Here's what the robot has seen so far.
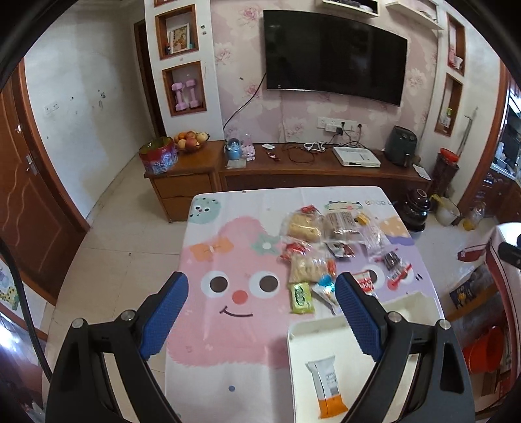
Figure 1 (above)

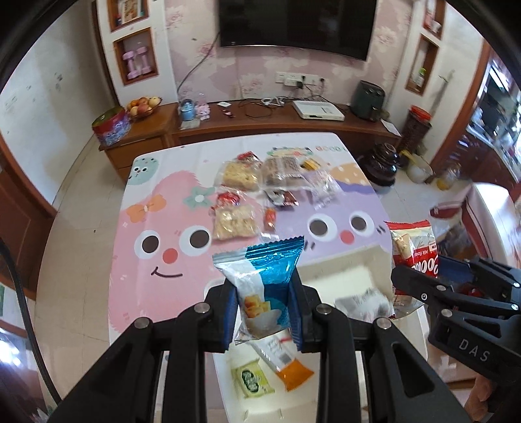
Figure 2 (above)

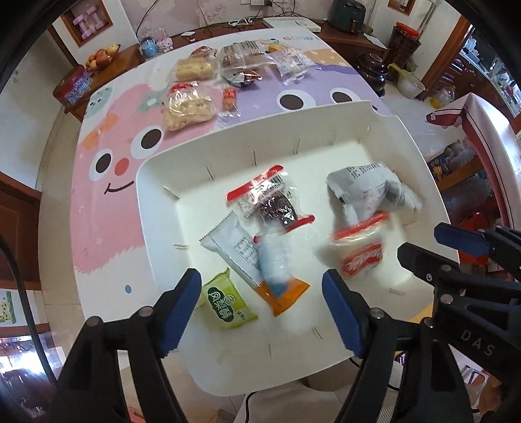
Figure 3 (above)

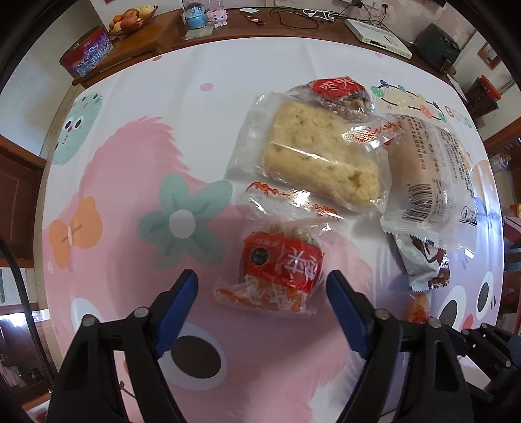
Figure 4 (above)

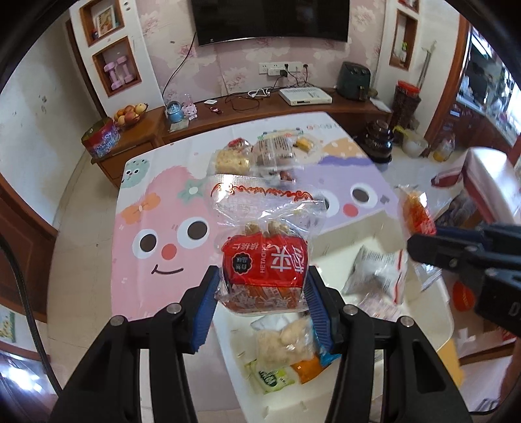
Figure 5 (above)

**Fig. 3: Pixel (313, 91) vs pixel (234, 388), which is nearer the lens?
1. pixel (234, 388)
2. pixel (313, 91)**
1

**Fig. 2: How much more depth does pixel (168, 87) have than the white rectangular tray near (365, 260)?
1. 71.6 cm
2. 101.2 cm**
1

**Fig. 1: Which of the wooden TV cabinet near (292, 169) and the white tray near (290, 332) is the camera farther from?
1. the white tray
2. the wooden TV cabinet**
2

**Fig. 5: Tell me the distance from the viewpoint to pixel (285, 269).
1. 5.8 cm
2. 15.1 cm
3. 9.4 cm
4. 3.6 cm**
3

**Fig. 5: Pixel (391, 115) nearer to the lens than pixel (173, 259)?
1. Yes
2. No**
2

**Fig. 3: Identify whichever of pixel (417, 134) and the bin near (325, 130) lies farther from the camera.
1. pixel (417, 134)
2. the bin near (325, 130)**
1

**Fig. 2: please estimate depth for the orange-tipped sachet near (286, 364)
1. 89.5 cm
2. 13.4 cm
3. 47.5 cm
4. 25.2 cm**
4

